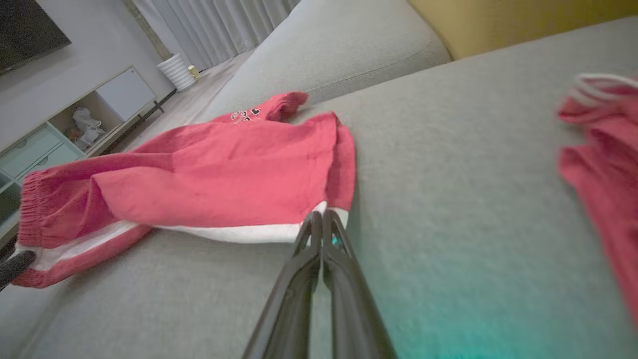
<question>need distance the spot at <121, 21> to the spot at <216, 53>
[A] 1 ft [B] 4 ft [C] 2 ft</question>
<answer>B</answer>
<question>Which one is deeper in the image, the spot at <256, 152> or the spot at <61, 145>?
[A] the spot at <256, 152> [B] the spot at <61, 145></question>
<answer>B</answer>
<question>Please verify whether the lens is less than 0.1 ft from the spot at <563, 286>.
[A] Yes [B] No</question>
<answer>B</answer>
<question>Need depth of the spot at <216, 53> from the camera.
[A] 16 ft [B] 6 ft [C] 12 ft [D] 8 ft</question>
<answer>C</answer>
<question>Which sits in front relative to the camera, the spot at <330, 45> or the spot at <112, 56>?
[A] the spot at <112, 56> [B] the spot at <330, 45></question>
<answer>B</answer>
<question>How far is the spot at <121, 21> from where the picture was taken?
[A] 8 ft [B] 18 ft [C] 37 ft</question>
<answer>A</answer>
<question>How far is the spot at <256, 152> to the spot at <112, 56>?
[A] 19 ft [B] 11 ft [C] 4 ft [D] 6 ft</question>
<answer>B</answer>
